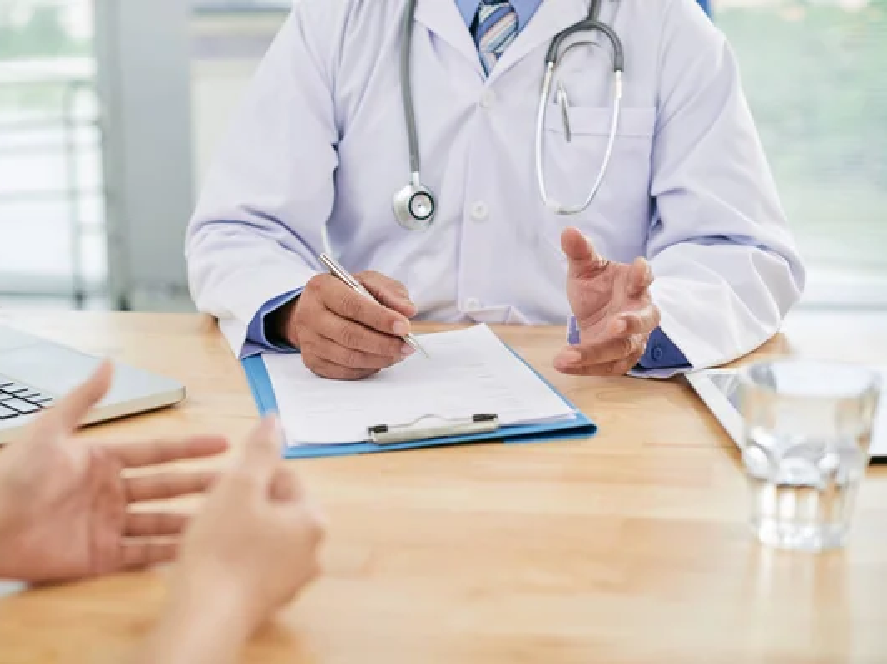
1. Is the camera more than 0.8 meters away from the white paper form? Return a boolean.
true
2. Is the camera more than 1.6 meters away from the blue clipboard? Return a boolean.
false
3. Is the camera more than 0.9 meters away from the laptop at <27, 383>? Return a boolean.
true
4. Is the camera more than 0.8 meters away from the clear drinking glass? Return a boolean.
true
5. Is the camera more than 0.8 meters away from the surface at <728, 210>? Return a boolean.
true
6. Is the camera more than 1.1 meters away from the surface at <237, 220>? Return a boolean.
true
